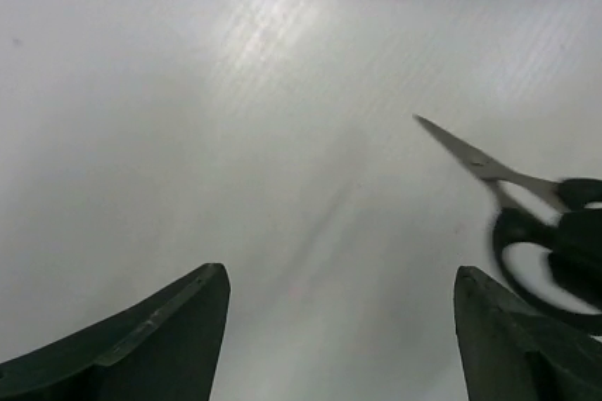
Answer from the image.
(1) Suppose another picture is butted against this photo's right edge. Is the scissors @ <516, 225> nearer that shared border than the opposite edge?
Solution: yes
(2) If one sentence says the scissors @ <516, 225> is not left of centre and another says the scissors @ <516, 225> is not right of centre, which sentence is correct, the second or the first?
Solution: the first
